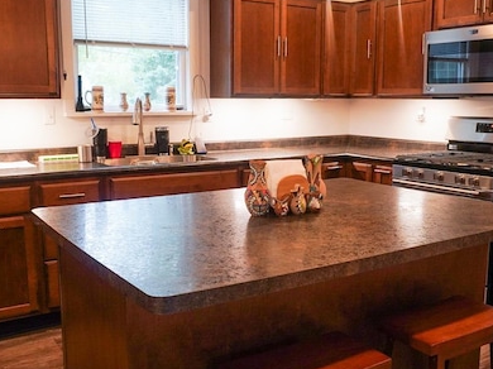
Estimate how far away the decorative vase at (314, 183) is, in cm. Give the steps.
Opposite edges: (313, 153), (317, 211)
Physical size ≈ 21.7 cm
Size in pixels = √((317 − 313)² + (211 − 153)²) = 58 px
Focal length ≈ 580 px
Distance = focal length × physical size ÷ size in pixels = 580 × 21.7 ÷ 58 = 217.0 cm
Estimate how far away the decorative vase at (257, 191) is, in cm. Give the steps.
Opposite edges: (253, 159), (260, 216)
Physical size ≈ 20.5 cm
Size in pixels = √((260 − 253)² + (216 − 159)²) = 57 px
Distance = focal length × physical size ÷ size in pixels = 580 × 20.5 ÷ 57 = 208.6 cm
